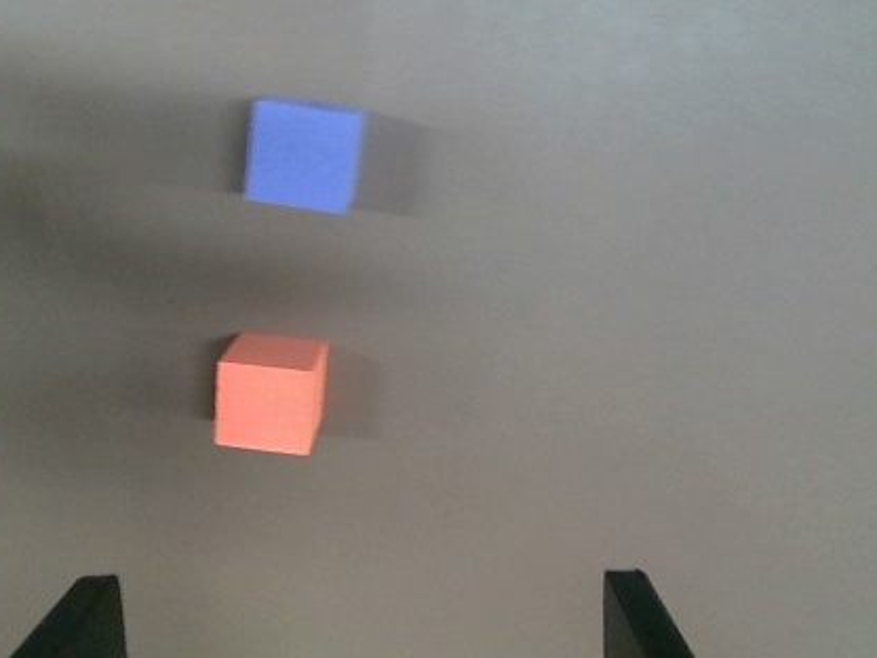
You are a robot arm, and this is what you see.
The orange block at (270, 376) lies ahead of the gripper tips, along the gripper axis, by 35.9 cm.
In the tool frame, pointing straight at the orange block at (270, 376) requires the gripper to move down.
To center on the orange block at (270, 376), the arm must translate left.
